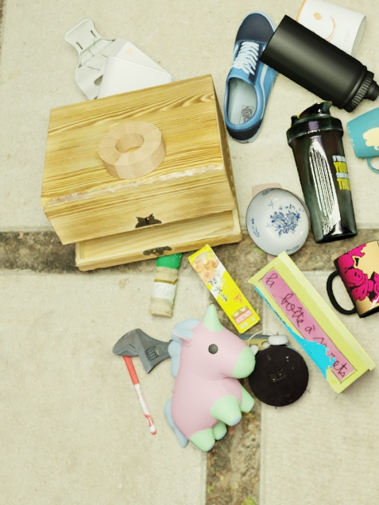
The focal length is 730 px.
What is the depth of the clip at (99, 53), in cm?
129.1
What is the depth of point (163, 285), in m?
1.179
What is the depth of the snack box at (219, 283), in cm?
116.4
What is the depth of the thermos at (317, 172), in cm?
119.3
